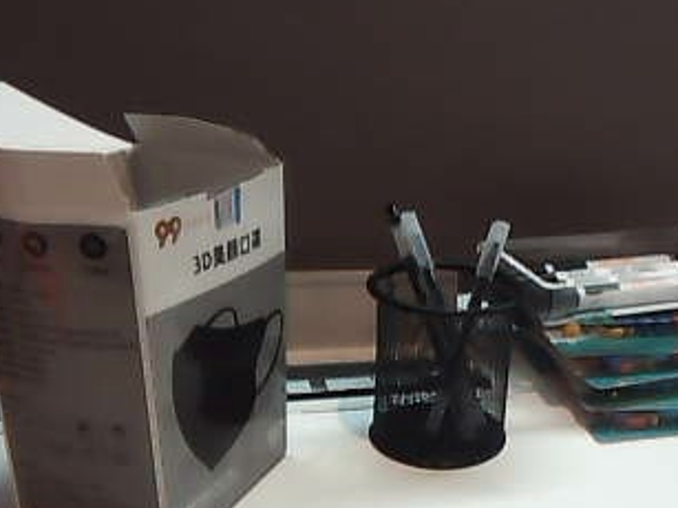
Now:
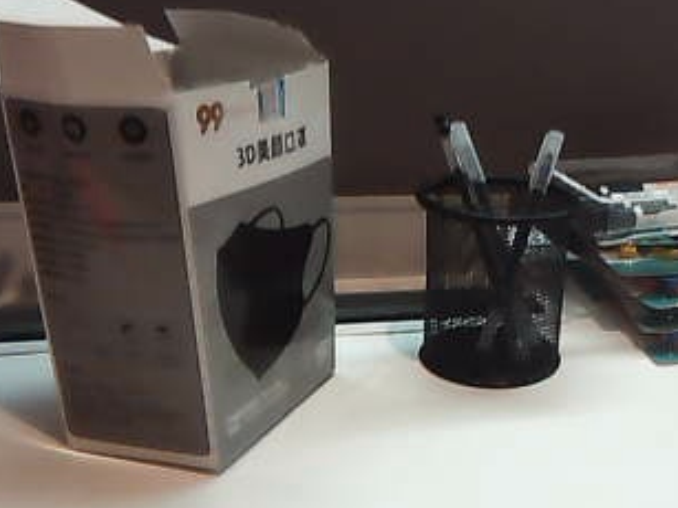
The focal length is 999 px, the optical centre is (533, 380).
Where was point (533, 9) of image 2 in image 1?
[482, 95]
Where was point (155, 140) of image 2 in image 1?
[115, 256]
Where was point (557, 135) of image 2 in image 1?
[503, 225]
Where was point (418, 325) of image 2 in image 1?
[368, 402]
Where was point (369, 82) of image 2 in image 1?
[323, 162]
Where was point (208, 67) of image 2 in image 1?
[166, 174]
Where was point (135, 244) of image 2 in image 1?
[94, 350]
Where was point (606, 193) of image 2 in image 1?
[551, 272]
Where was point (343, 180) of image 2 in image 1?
[297, 252]
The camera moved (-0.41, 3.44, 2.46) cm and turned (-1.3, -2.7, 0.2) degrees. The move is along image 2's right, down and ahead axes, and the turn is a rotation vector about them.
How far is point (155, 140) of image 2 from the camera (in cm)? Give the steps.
In image 1: (115, 256)
Lens distortion: small
With the camera's turn undone = (115, 256) rotated by (1.3, 2.7, -0.2) degrees = (168, 237)
Shift in y = 237 − 140 = 97 px
Pixels from centre = 237 − 380 = -143 px
Depth = (focal length × move down − pixels from centre × move ahead) ÷ shift = (999 × 3.44 − (-143) × 2.46) ÷ 97 = (3436.56 − (-351.78)) ÷ 97 = 3788.34 ÷ 97 = 39.1 cm
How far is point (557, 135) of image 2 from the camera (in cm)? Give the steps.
In image 1: (503, 225)
Lens distortion: small
With the camera's turn undone = (503, 225) rotated by (1.3, 2.7, -0.2) degrees = (549, 202)
Shift in y = 202 − 135 = 67 px
Pixels from centre = 202 − 380 = -178 px
Depth = (focal length × move down − pixels from centre × move ahead) ÷ shift = (999 × 3.44 − (-178) × 2.46) ÷ 67 = (3436.56 − (-437.88)) ÷ 67 = 3874.44 ÷ 67 = 57.8 cm
